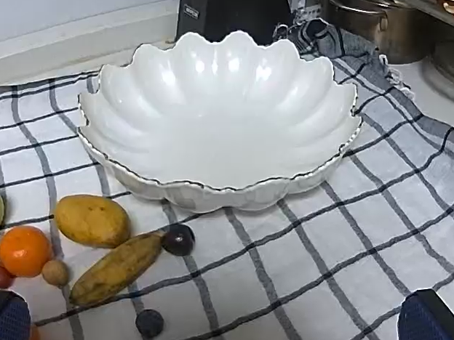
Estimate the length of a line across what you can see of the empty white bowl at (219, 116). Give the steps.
True size ≈ 27.5 cm
Opposite edges: (81, 126), (358, 116)
Size in pixels = √((358 − 81)² + (126 − 116)²) = 277 px
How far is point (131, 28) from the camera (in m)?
0.666
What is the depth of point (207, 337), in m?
0.320
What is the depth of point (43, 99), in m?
0.574
